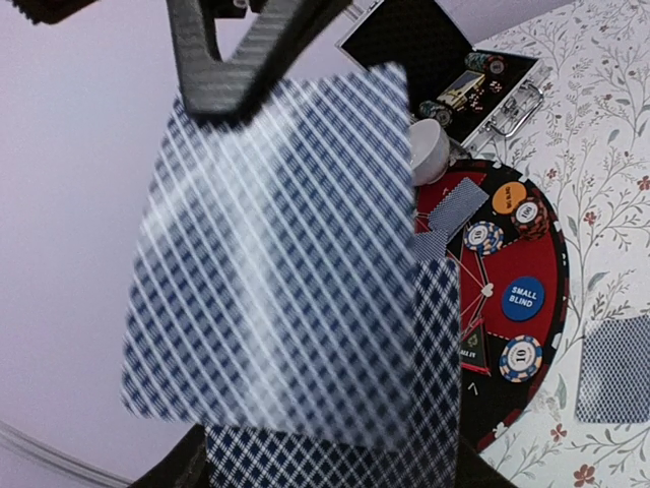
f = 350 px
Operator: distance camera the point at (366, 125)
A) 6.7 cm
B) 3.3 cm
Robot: A) 6.7 cm
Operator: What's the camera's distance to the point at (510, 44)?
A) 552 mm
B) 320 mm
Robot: A) 552 mm
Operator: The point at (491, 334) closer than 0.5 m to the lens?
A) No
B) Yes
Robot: B) Yes
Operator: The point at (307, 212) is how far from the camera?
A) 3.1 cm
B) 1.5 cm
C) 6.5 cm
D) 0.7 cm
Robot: C) 6.5 cm
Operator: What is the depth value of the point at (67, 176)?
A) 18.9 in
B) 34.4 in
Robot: A) 18.9 in
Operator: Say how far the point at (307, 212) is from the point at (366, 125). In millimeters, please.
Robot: 21 mm
